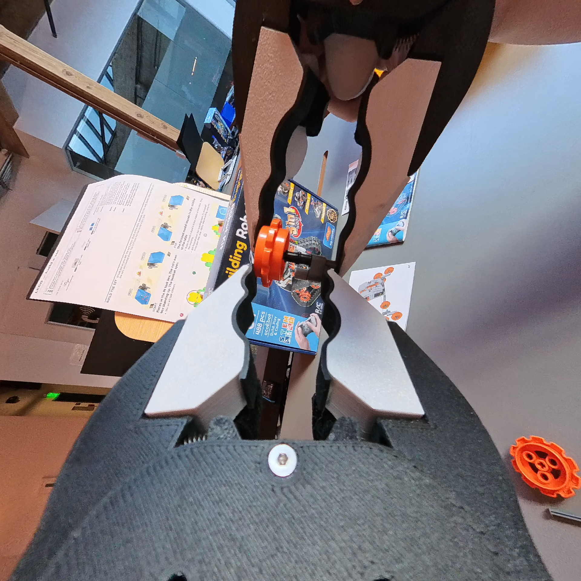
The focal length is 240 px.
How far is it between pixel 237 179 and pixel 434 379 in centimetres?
46.9

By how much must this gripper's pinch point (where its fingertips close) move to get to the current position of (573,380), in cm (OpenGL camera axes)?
(23.5, -8.9, -5.0)

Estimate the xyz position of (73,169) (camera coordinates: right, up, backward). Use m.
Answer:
(-3.326, 1.852, -3.744)

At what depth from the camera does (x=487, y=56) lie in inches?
13.93

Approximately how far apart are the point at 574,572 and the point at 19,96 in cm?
534.3

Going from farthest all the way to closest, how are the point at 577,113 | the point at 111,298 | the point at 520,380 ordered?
1. the point at 111,298
2. the point at 577,113
3. the point at 520,380

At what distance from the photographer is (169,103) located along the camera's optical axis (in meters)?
4.172

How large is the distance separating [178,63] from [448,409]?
622.7 cm

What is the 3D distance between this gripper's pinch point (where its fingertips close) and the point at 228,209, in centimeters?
33.2

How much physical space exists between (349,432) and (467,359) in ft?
0.919

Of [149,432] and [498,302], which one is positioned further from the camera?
[498,302]

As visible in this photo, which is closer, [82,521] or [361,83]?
[82,521]

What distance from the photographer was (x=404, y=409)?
0.207 ft

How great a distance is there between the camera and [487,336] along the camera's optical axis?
259 mm

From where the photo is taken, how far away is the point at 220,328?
89 millimetres

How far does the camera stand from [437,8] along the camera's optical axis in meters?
0.087

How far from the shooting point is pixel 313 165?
0.722m

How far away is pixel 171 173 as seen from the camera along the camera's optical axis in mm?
3993

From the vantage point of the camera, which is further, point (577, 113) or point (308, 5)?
point (577, 113)

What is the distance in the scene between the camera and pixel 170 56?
4271 mm

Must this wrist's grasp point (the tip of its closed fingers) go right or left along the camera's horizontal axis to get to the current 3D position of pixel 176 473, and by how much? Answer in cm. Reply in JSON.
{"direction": "left", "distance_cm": 2.2}

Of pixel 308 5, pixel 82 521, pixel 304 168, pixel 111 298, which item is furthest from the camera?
pixel 304 168

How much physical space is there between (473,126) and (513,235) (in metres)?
0.186

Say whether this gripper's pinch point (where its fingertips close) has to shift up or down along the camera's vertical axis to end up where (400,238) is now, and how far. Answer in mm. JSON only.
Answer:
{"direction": "up", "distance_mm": 66}

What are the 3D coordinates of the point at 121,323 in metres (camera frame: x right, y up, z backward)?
(-0.304, -0.060, -0.440)

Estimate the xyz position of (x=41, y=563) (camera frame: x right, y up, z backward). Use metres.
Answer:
(-0.042, -0.046, -0.041)

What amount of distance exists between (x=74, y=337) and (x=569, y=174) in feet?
15.765
